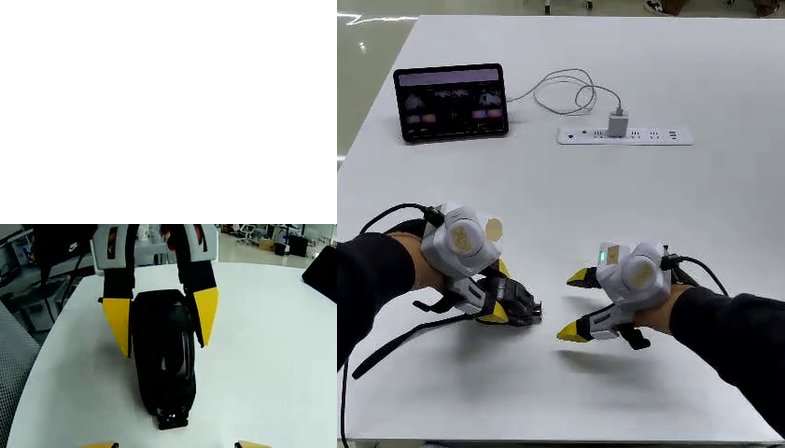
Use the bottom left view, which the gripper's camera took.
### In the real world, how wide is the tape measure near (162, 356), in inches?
1.6in

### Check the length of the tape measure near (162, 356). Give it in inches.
4.3in

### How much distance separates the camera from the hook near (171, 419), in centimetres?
14.7cm

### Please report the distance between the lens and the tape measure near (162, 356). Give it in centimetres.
13.0cm

